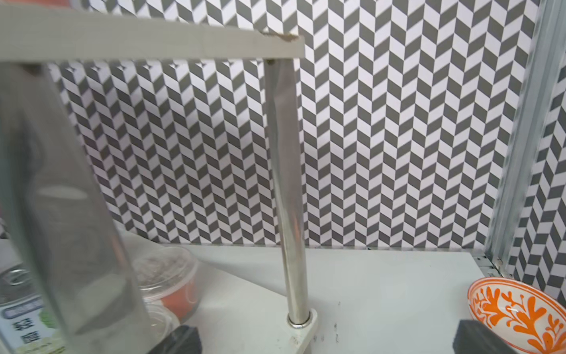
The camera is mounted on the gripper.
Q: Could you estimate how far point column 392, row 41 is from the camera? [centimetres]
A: 41.0 cm
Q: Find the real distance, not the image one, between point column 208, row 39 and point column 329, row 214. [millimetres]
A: 432 mm
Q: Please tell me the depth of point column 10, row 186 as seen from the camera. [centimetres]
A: 10.6 cm
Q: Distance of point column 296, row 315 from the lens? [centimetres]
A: 30.4 cm
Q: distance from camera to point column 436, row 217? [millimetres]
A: 493 mm
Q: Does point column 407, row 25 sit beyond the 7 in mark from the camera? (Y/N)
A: Y
